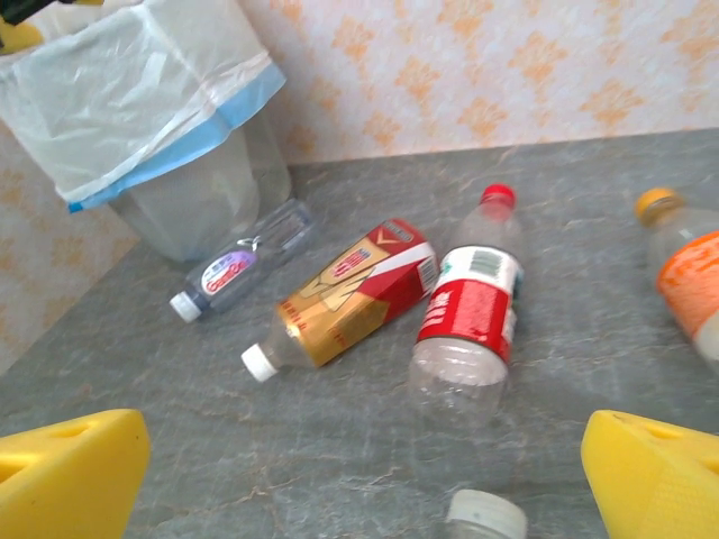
1. If you traced a finger across the picture starting from its left side, would it hit the red-and-gold bottle @ x=343, y=292 after the red-labelled bottle @ x=472, y=305?
1. no
2. yes
1. no
2. Would a gripper moving from the red-labelled bottle @ x=472, y=305 to the red-and-gold bottle @ x=343, y=292 need to go rightward in the frame?
1. yes
2. no
2. no
